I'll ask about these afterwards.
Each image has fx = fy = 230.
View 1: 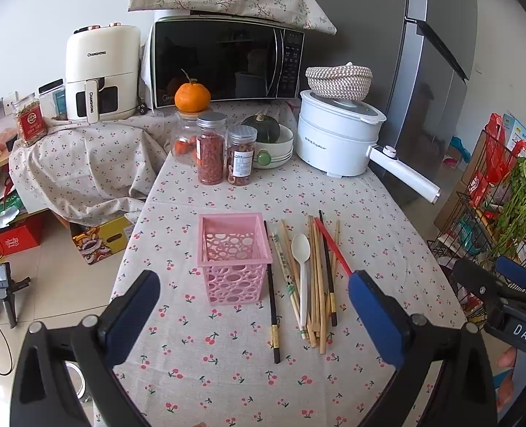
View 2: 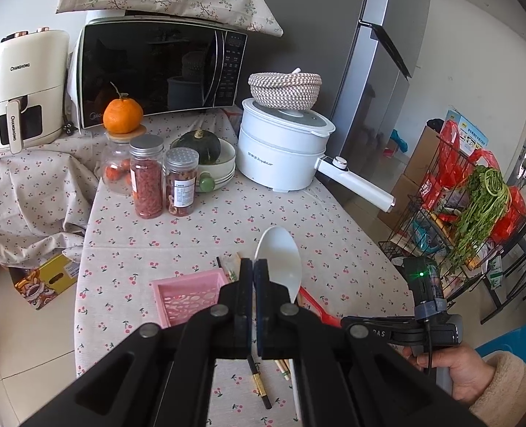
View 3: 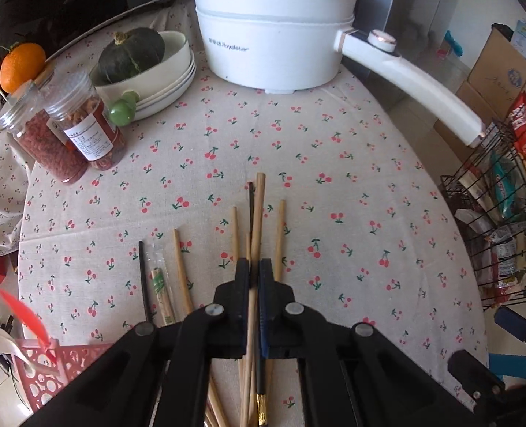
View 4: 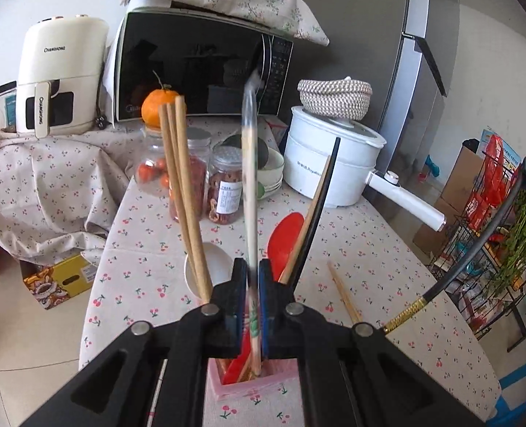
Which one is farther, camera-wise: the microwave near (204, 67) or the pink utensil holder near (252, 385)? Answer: The microwave
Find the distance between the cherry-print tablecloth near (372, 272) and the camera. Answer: Roughly 355mm
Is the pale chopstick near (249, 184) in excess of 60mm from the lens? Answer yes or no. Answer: Yes
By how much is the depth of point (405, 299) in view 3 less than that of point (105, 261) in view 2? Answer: 108mm
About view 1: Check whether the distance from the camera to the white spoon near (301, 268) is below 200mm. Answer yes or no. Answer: No
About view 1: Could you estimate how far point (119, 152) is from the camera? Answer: Roughly 503mm
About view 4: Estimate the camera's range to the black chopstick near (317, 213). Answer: Roughly 164mm
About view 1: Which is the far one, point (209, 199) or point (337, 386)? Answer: Point (209, 199)
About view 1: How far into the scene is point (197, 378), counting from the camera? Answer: Roughly 198mm
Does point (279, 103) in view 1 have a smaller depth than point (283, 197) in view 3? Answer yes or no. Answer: No
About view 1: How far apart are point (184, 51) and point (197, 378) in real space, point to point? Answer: Roughly 648mm
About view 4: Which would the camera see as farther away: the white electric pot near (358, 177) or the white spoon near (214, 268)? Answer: The white electric pot
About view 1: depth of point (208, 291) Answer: Roughly 250mm
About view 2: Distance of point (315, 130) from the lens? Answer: Roughly 438mm
